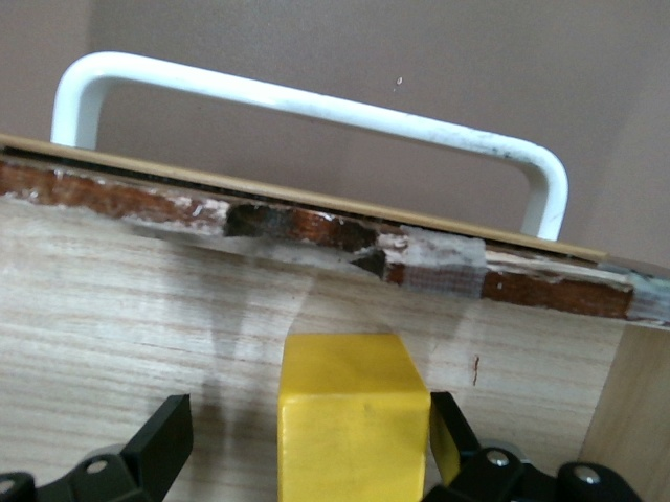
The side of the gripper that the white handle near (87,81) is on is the left.
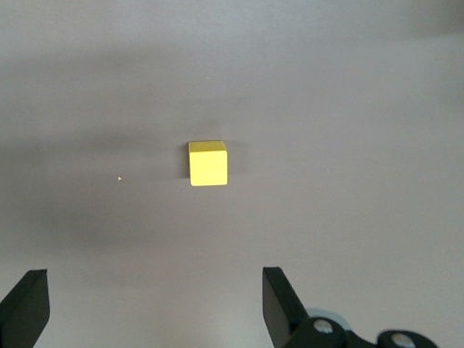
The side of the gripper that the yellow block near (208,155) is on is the right.
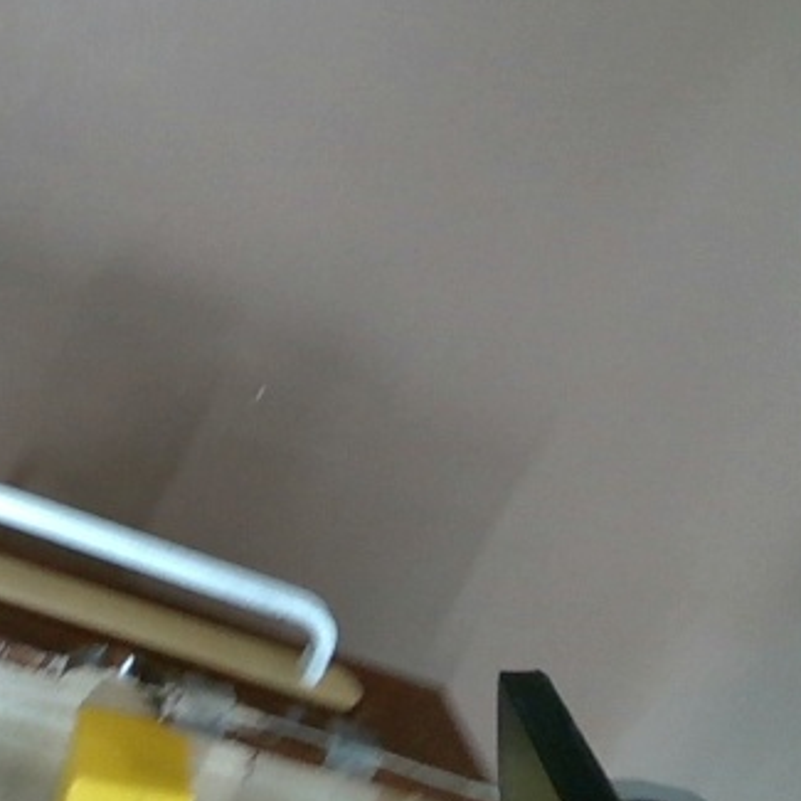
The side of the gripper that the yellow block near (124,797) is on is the left.
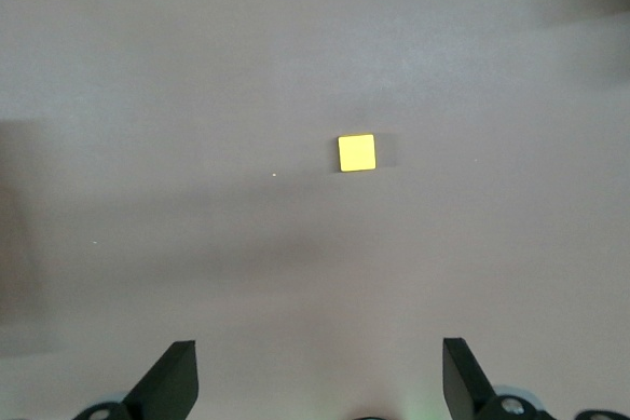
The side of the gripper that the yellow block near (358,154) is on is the right.
